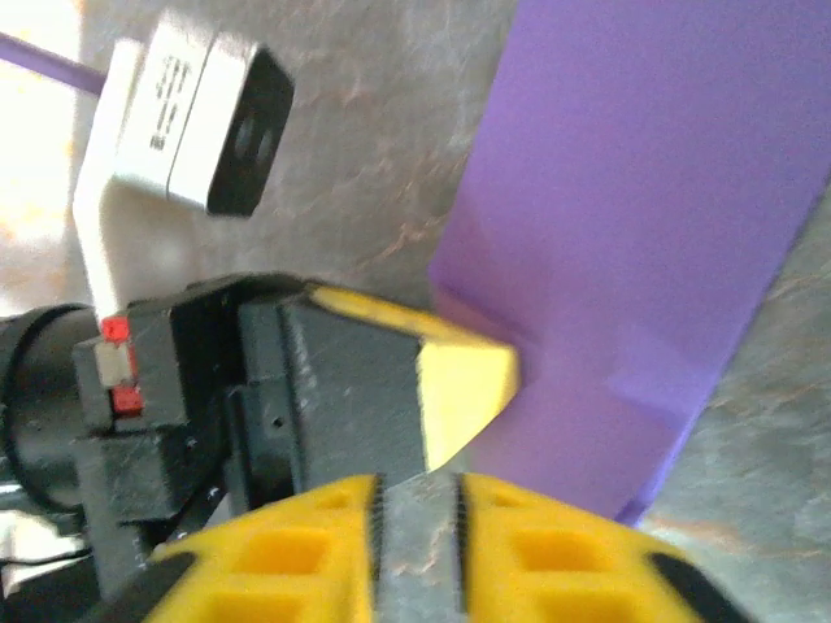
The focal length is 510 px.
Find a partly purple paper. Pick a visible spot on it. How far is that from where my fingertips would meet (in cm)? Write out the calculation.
Where the fingertips would meet: pixel (422, 498), depth ≈ 9.3 cm
Partly purple paper: pixel (651, 162), depth ≈ 13.0 cm
Ahead = object depth − fingertip depth = 13.0 − 9.3 = 3.7 cm
Right of the fingertips ≈ 5.9 cm
Down from the fingertips ≈ -7.2 cm
Total distance = √(ahead² + right² + down²) = √(3.7² + 5.9² + (-7.2)²) = 10.0 cm
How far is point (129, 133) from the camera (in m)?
0.12
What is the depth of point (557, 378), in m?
0.15
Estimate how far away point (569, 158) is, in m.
0.14
